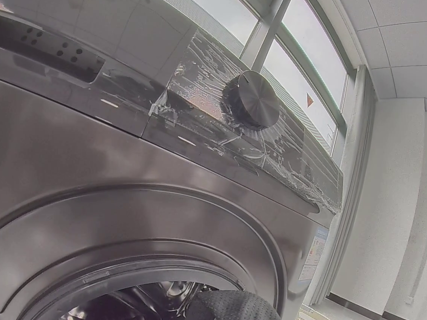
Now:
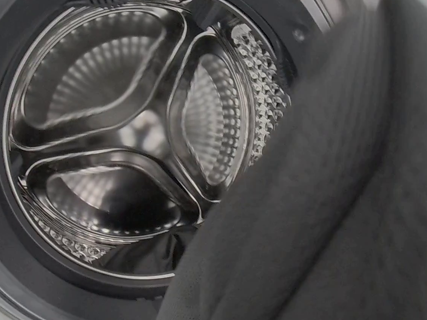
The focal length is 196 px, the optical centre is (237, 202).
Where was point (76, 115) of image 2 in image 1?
hidden
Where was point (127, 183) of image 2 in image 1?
[100, 303]
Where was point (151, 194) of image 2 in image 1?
[120, 310]
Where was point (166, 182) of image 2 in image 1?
[132, 302]
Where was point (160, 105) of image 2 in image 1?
hidden
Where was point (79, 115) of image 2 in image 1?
hidden
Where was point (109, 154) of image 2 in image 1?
hidden
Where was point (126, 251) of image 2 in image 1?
out of view
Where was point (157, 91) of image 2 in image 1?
hidden
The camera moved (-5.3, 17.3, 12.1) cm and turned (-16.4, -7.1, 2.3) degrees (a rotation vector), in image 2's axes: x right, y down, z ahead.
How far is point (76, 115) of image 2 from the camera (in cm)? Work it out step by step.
Match in image 1: hidden, so can't triangulate
Estimated depth ~ 25.5 cm
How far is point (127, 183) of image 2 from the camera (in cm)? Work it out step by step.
Match in image 1: (100, 303)
Lens distortion: too large to triangulate
Estimated depth ~ 36.0 cm
